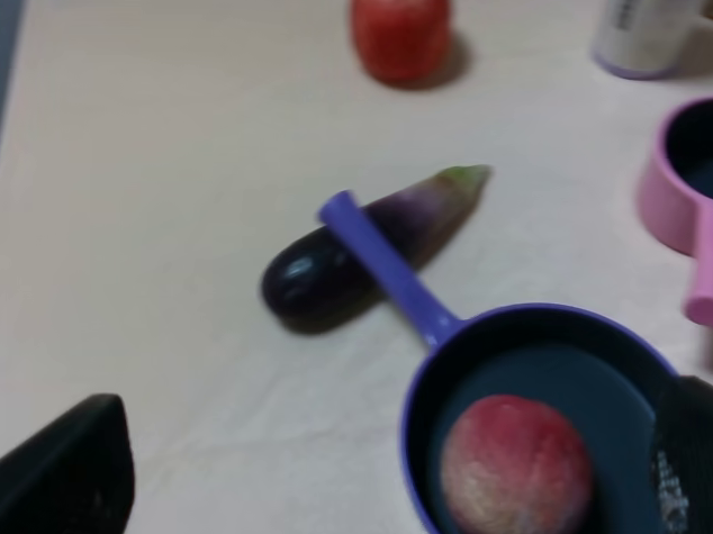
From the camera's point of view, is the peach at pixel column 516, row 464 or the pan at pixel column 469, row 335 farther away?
The pan.

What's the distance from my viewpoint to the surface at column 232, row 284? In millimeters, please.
421 mm.

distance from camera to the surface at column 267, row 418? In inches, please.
14.8 in.

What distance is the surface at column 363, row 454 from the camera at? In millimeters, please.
361 mm.

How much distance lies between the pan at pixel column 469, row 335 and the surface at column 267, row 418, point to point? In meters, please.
0.119 m.

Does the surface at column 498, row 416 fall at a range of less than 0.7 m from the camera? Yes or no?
Yes.

